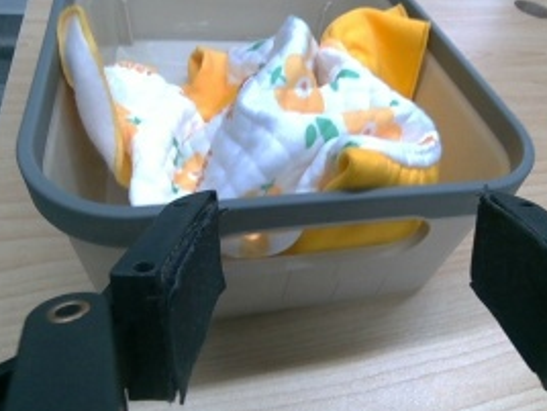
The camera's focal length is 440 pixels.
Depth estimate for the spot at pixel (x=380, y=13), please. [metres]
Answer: ~0.242 m
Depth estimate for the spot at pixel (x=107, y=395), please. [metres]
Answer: ~0.052 m
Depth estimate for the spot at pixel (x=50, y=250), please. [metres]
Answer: ~0.225 m
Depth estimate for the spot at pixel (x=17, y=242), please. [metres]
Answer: ~0.226 m
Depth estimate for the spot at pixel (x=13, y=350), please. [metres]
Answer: ~0.192 m
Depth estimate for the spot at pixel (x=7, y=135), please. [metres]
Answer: ~0.272 m
